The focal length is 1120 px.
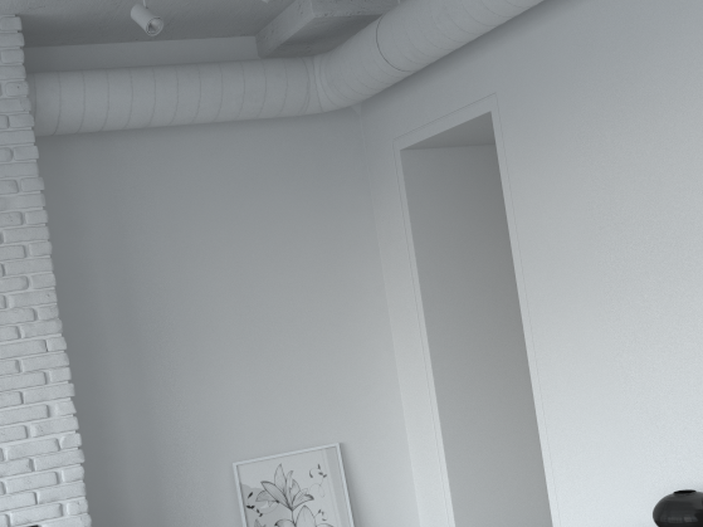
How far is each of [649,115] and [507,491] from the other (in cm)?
266

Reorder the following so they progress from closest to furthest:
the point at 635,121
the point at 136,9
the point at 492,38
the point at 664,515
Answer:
the point at 664,515 → the point at 635,121 → the point at 136,9 → the point at 492,38

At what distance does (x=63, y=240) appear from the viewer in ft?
18.9

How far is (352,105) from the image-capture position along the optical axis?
653 centimetres

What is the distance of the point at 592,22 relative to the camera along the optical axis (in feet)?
15.1

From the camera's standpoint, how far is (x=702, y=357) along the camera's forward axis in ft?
13.9

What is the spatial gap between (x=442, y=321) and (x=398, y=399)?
1.95 feet

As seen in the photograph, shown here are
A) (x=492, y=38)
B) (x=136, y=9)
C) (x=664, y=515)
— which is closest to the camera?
(x=664, y=515)

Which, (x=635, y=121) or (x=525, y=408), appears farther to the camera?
(x=525, y=408)

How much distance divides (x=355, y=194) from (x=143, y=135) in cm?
128

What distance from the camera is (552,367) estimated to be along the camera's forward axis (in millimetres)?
5106

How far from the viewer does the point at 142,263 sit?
19.5 ft

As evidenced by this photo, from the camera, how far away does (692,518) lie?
13.1 feet

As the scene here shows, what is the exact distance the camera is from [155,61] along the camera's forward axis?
6.08m

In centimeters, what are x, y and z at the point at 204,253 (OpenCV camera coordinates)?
(-81, -5, 608)

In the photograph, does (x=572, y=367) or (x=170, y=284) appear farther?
(x=170, y=284)

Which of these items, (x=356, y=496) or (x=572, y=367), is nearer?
(x=572, y=367)

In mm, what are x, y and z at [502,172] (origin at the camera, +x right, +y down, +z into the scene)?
(699, -420, 5305)

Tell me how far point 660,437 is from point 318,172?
8.76 feet

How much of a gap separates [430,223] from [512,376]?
0.99 metres

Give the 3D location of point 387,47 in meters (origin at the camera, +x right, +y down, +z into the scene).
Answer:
(0.16, -1.00, 5.25)

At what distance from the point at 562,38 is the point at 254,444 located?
2.73m

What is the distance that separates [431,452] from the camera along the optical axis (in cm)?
624
